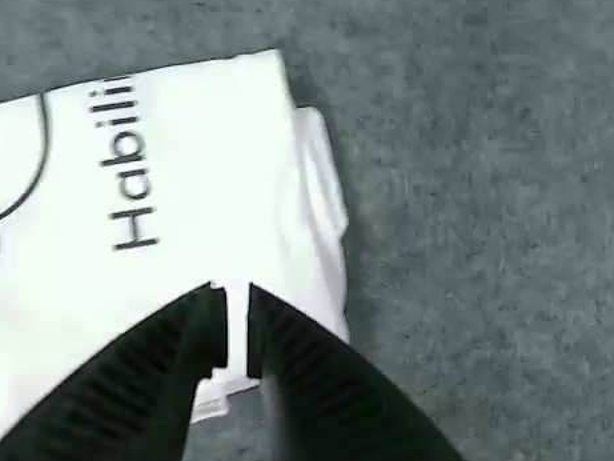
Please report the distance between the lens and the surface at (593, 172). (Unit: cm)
around 29.7 cm
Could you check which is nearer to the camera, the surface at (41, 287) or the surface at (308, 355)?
the surface at (308, 355)
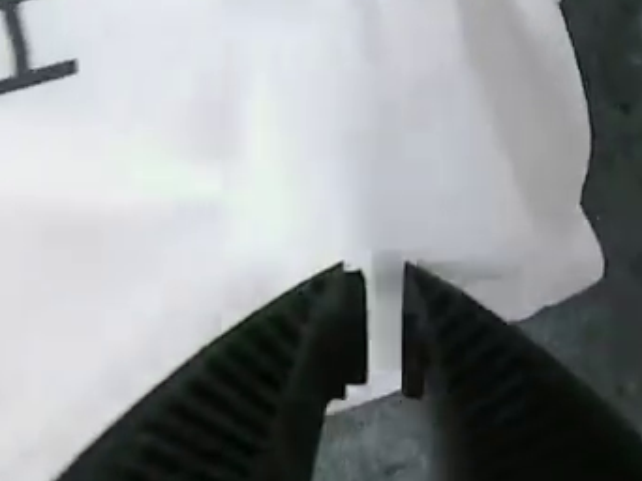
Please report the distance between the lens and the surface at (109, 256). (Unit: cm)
around 14.4 cm
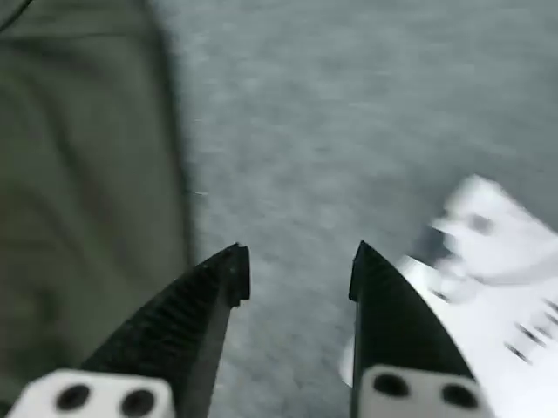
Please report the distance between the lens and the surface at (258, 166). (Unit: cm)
around 21.8 cm
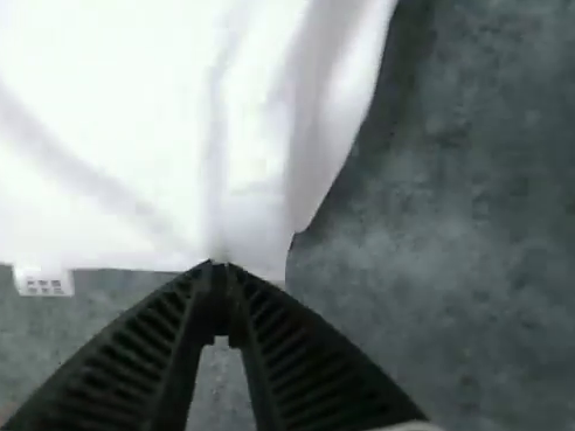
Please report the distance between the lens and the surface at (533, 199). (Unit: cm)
around 12.7 cm
